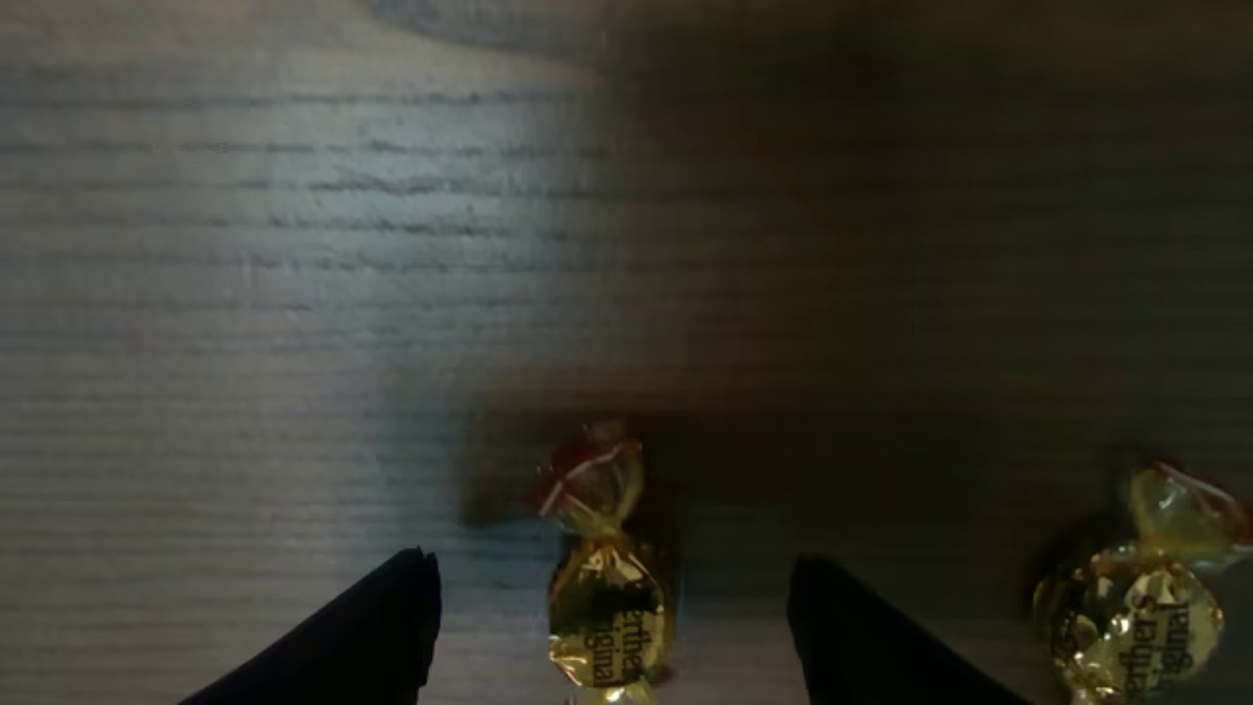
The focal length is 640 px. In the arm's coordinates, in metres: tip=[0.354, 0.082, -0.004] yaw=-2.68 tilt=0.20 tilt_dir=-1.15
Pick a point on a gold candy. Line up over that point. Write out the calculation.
Gold candy: at (596, 586)
Going straight down, the gripper lands at: (625, 555)
Offset right in the picture ~ -0.004 m
Offset up in the picture ~ -0.004 m
Picture right, in the arm's axes = (cos(yaw), sin(yaw)) = (cos(-2.68), sin(-2.68)) = (-0.895, -0.445)
Picture up, in the arm's axes = (-sin(yaw), cos(yaw)) = (0.445, -0.895)
Move = offset right * picture right + offset up * picture up = -0.004 * (-0.895, -0.445) + (-0.004) * (0.445, -0.895) = (0.002, 0.005) m
Goal = tip + move = (0.354, 0.082) + (0.002, 0.005) = (0.356, 0.087) m
Length of the move = sqrt(0.002**2 + 0.005**2) = 0.005 m
Lined up before moving (within 0.02 m)? 0.005 < 0.02, so yes
